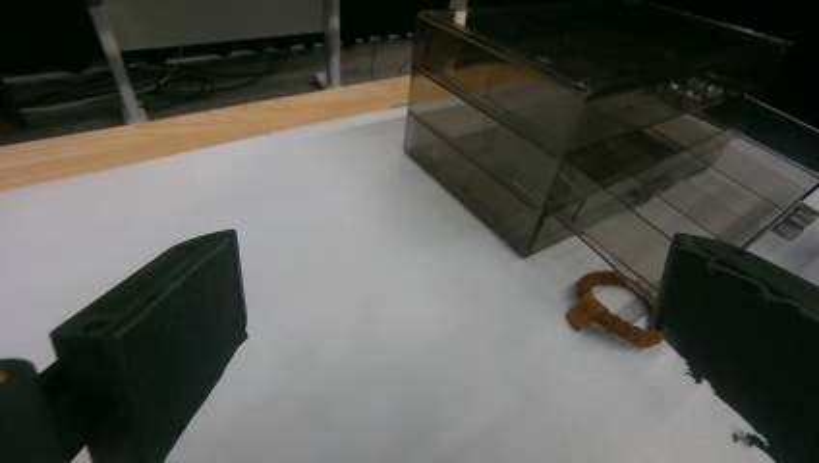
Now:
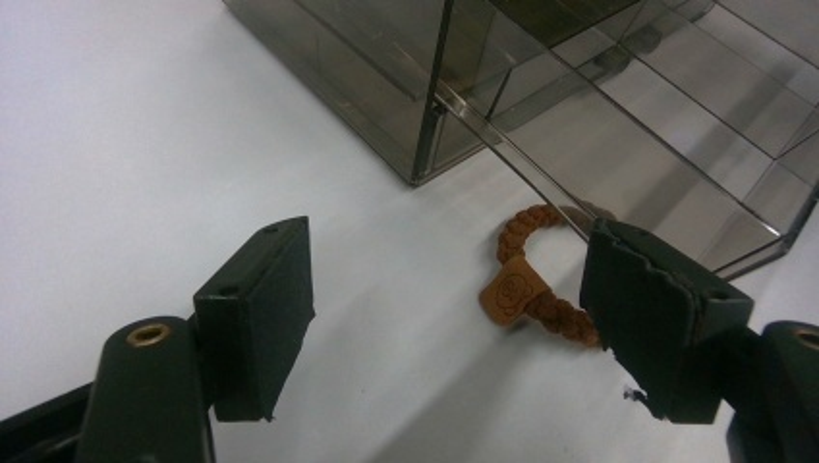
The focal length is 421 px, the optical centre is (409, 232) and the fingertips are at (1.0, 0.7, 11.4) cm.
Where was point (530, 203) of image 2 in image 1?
[594, 271]
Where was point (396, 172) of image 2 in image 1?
[514, 248]
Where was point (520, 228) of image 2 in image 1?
[590, 281]
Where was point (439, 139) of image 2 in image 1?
[543, 231]
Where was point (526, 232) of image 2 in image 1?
[592, 284]
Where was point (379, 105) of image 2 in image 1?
[504, 210]
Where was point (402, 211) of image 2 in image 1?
[517, 270]
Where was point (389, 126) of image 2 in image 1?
[509, 222]
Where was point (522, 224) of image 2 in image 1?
[590, 279]
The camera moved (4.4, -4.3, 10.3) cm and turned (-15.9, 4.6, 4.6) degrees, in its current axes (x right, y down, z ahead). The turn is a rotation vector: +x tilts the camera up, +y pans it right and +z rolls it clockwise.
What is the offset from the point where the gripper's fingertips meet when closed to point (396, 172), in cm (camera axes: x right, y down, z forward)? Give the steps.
Same point in image 1: (514, 248)
Lens distortion: small
Without the rotation = (514, 248) rotated by (15.9, -4.6, -4.6) degrees = (477, 123)
Disparity in x = 477 − 396 = 81 px
Pixels from centre = 477 − 409 = 68 px
Depth = (focal length × move right − pixels from centre × move ahead) ÷ disparity = (421 × 4.4 − 68 × 10.3) ÷ 81 = (1852.4 − 700.4) ÷ 81 = 1152 ÷ 81 = 14.2 cm
Right of the camera = (x − centre x) × depth ÷ focal length = (396 − 409) × 14.2 ÷ 421 = -0.4 cm
Down from the camera = (y − centre y) × depth ÷ focal length = (172 − 232) × 14.2 ÷ 421 = -2.0 cm
From the fingertips = (right, down, depth) − fingertips = (-0.4, -2.0, 14.2) − (1.0, 0.7, 11.4) = (-1.4, -2.7, 2.8) cm
Between the fingers? no
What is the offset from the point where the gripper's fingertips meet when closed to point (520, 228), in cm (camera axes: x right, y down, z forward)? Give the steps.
Same point in image 1: (590, 281)
Lens distortion: small
Without the rotation = (590, 281) rotated by (15.9, -4.6, -4.6) degrees = (551, 151)
Disparity in y = 151 − 228 = -77 px
Pixels from centre = 151 − 232 = -81 px
Depth = (focal length × move down − pixels from centre × move ahead) ÷ disparity = (421 × (-4.3) − (-81) × 10.3) ÷ (-77) = (-1810.3 − (-834.3)) ÷ (-77) = -976 ÷ (-77) = 12.7 cm
Right of the camera = (x − centre x) × depth ÷ focal length = (520 − 409) × 12.7 ÷ 421 = 3.3 cm
Down from the camera = (y − centre y) × depth ÷ focal length = (228 − 232) × 12.7 ÷ 421 = -0.1 cm
From the fingertips = (right, down, depth) − fingertips = (3.3, -0.1, 12.7) − (1.0, 0.7, 11.4) = (2.3, -0.8, 1.3) cm
Between the fingers? no
